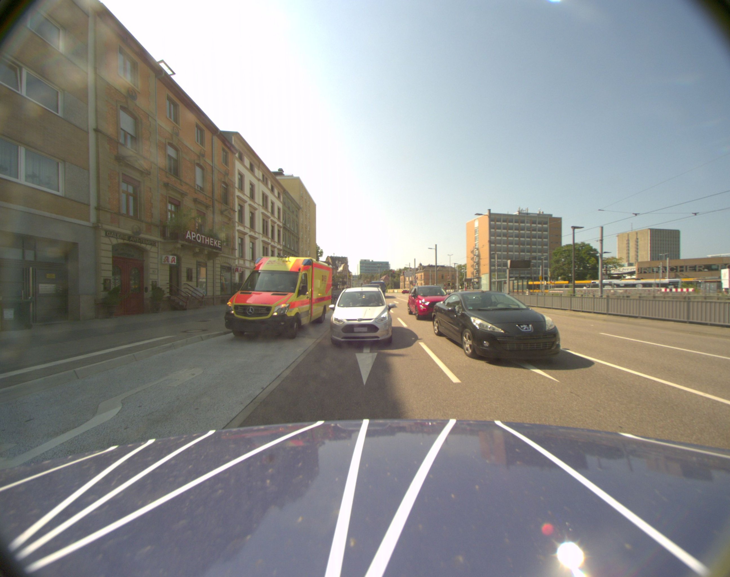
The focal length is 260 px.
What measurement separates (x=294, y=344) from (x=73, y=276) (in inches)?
478

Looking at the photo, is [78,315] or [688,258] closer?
[78,315]

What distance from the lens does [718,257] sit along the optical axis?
52970 millimetres

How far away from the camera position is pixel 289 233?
42.6 metres

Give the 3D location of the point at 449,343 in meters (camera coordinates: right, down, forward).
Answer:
(2.39, 1.51, 7.37)

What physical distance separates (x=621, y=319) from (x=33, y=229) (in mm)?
24589

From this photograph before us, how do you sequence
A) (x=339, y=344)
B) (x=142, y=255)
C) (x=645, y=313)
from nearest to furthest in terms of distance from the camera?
(x=339, y=344) < (x=645, y=313) < (x=142, y=255)

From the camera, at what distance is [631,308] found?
427 inches

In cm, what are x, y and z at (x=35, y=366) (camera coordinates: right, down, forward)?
(-636, 145, 493)

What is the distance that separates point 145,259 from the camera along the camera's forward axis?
1521cm

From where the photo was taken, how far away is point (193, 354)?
20.4 ft

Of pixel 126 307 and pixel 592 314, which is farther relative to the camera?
pixel 126 307

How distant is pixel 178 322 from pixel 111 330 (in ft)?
8.38

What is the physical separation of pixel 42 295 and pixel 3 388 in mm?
11162

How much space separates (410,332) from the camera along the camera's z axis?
936 cm

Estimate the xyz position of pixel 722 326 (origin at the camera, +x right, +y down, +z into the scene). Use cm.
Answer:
(1111, 109, 800)

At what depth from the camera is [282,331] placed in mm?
7242

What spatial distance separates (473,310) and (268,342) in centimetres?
620

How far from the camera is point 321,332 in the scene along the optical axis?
9964 millimetres

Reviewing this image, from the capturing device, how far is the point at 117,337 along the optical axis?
8238mm

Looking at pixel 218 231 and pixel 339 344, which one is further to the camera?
pixel 218 231

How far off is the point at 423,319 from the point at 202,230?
19.2 meters

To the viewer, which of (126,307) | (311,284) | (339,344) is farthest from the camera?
(126,307)
